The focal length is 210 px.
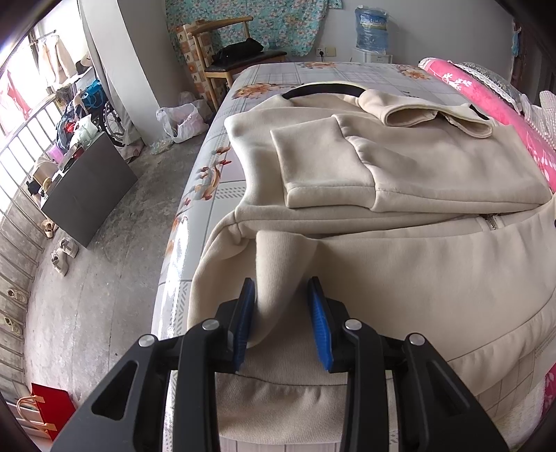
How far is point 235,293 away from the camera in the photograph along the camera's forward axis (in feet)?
0.431

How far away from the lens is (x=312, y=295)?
101 millimetres

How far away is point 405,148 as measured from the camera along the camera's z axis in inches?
6.86

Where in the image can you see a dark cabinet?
(87, 188)

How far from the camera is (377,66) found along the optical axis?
418mm

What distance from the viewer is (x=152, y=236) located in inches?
32.55

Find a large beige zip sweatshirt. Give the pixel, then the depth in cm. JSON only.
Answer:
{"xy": [400, 181], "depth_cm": 13.7}

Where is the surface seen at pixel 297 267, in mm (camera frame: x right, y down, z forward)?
(10, 17, 108)

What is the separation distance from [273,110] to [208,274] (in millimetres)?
198

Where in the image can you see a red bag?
(45,414)

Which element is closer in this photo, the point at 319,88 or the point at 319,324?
the point at 319,324

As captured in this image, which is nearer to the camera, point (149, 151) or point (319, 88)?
point (319, 88)

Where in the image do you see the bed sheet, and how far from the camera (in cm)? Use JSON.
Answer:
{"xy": [348, 73], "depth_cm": 37.2}

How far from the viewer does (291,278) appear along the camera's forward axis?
104 millimetres

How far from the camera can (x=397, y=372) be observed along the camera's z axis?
0.059 meters

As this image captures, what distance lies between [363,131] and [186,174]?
1.036 metres

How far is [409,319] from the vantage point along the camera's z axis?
10.2 cm

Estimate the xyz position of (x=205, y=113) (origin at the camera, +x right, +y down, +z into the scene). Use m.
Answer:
(-0.517, -0.857, 1.288)

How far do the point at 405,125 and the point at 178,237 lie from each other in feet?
0.873

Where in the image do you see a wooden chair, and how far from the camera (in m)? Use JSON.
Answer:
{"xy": [251, 61], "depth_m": 0.857}

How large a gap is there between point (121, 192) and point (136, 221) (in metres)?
0.316
